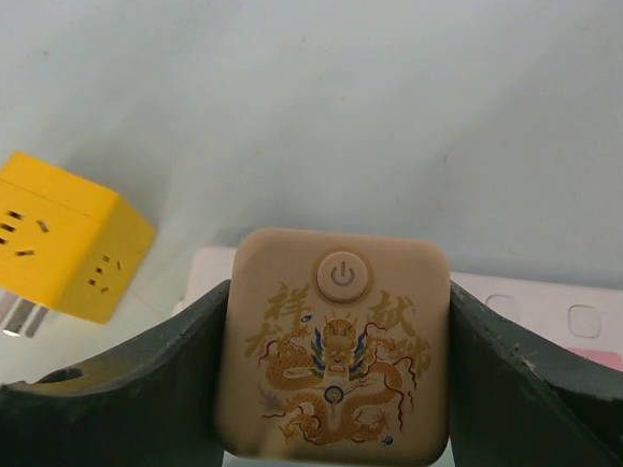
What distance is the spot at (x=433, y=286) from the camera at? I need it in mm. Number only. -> 114
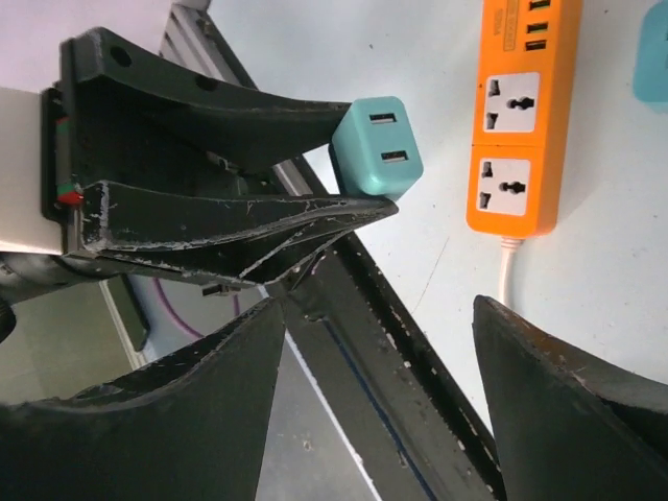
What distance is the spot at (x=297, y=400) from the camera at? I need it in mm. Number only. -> 498
